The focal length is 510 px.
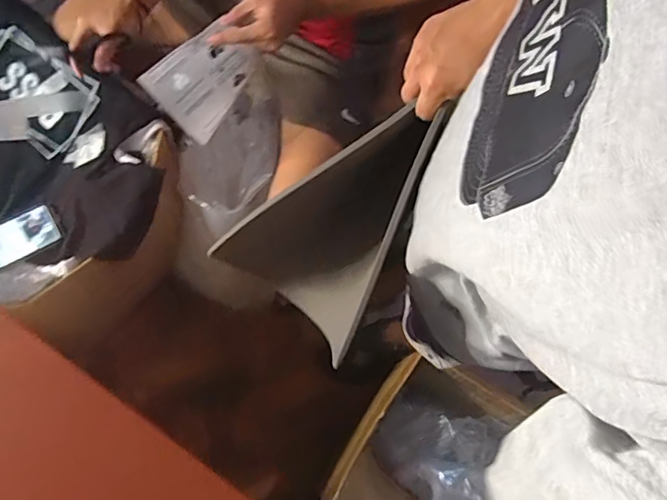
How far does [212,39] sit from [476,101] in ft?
1.724

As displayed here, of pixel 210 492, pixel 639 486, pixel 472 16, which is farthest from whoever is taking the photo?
pixel 472 16

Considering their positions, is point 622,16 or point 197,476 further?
point 197,476

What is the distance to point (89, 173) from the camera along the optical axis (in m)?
0.892

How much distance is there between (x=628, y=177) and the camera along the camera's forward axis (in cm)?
21.7

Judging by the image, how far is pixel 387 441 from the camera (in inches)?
42.77

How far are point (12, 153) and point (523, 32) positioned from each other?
3.102 feet

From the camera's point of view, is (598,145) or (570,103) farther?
(570,103)

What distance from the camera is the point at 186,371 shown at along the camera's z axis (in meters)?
1.288

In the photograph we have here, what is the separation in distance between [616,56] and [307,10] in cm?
62.6

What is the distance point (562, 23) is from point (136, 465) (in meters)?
0.452

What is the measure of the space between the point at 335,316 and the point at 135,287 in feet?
2.035

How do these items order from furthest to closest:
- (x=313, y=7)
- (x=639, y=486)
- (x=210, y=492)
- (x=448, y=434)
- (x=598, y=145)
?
(x=448, y=434) → (x=313, y=7) → (x=210, y=492) → (x=598, y=145) → (x=639, y=486)

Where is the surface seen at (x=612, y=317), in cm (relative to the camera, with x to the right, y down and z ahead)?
(11.6, 2.9, 22.0)

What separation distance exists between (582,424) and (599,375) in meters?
0.032

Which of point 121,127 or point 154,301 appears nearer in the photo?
point 121,127

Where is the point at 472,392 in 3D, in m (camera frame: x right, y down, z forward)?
(0.300, 0.311, 1.109)

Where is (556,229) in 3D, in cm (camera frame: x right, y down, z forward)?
(10.6, -0.9, 25.3)

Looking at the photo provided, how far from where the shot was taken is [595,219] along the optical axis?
0.230 metres

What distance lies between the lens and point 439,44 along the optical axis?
20.10 inches

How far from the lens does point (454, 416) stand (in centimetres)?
106.3

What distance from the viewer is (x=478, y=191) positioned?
0.334 metres

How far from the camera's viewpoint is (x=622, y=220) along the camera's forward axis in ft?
0.710
